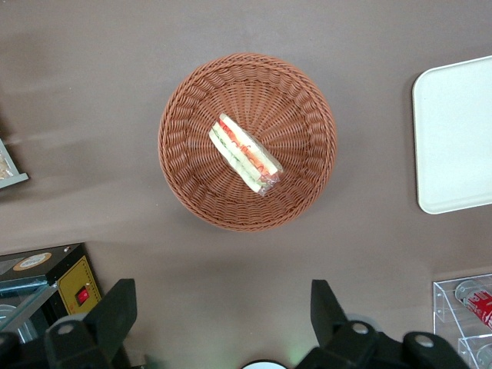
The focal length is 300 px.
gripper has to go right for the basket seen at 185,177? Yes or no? no
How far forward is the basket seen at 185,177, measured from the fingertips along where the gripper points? 373 mm
